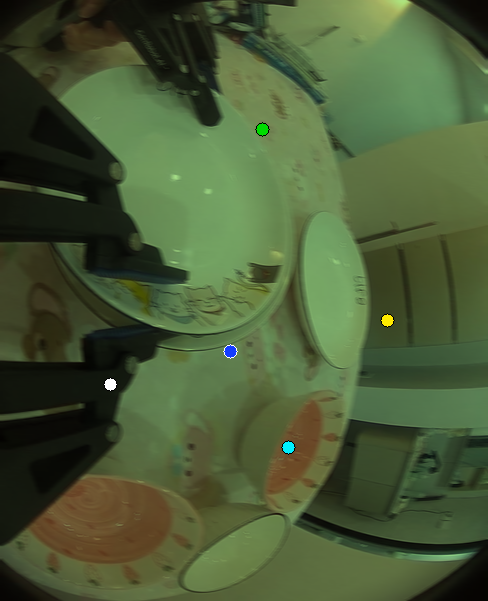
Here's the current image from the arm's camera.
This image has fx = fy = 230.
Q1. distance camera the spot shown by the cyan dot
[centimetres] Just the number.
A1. 20.2

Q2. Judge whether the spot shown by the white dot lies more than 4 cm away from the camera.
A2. yep

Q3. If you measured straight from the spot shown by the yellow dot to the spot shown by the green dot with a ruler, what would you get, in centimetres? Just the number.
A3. 107.1

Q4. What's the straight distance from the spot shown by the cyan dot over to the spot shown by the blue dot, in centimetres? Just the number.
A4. 12.8

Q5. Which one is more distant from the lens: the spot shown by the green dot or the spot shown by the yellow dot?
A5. spot shown by the yellow dot

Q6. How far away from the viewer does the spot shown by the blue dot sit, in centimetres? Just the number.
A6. 18.8

